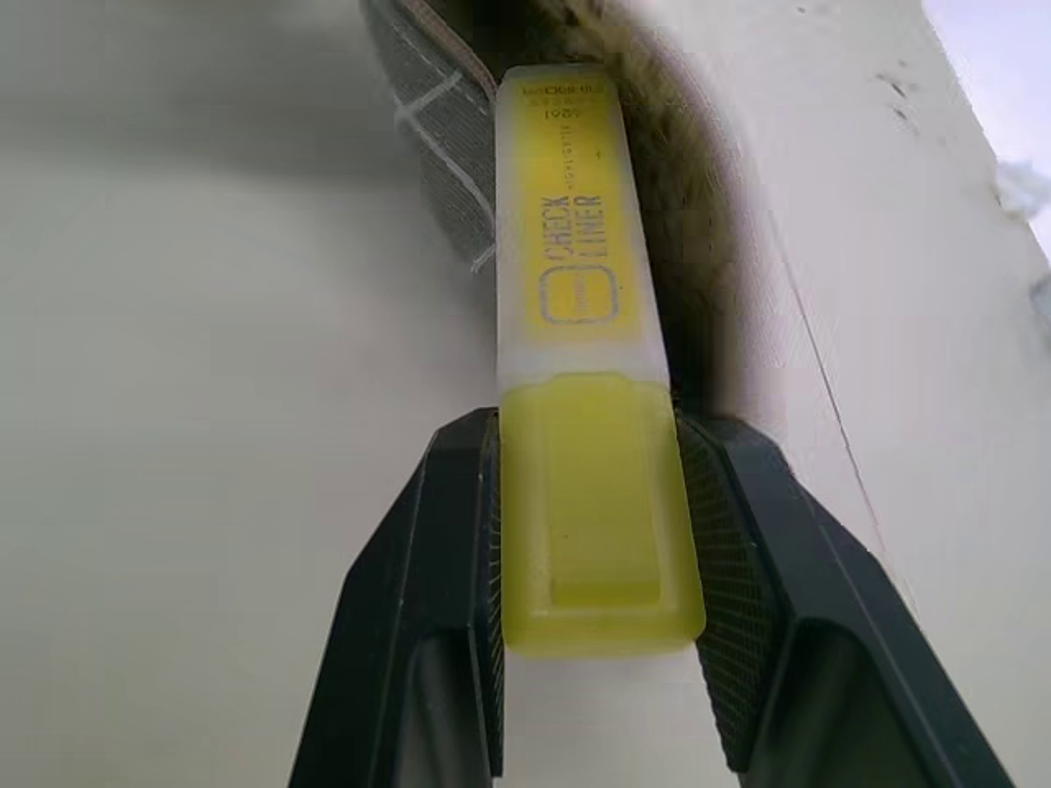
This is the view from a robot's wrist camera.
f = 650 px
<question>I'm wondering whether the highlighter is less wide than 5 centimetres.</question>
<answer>Yep</answer>
